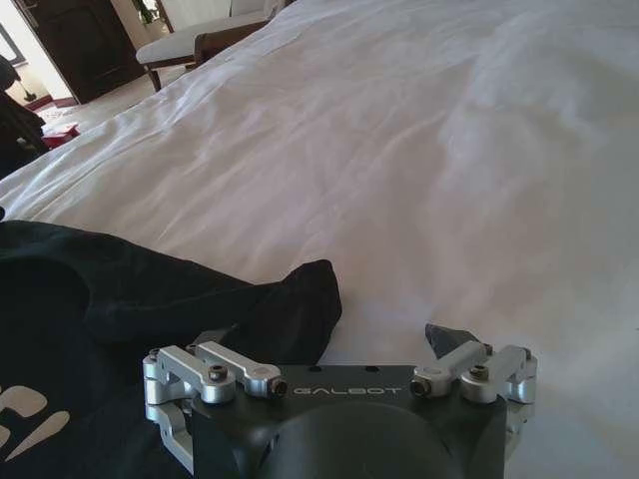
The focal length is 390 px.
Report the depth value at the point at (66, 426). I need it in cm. 20.5 cm
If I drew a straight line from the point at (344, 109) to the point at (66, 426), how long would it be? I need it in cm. 36.7 cm
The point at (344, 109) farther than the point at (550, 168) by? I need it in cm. 16.4 cm
